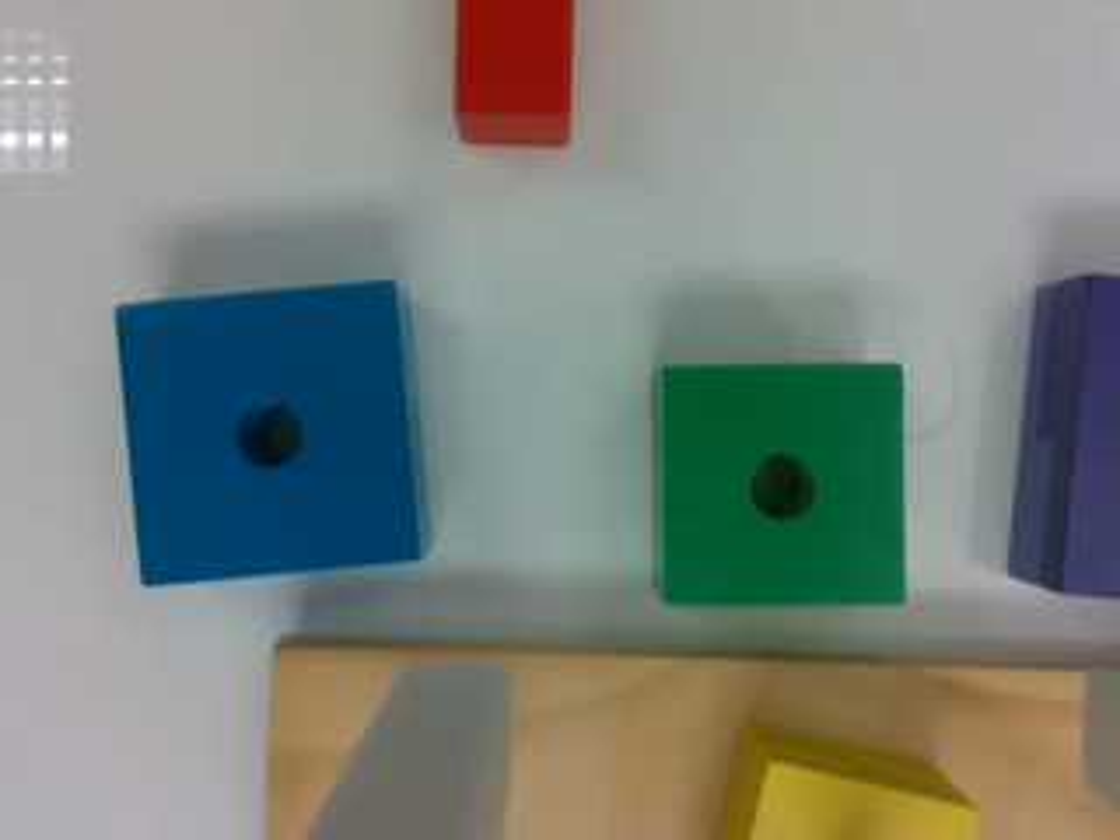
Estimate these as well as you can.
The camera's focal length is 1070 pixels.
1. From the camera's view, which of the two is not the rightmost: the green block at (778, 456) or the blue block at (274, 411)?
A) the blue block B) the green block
A
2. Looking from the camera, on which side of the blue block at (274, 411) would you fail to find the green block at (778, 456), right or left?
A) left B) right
A
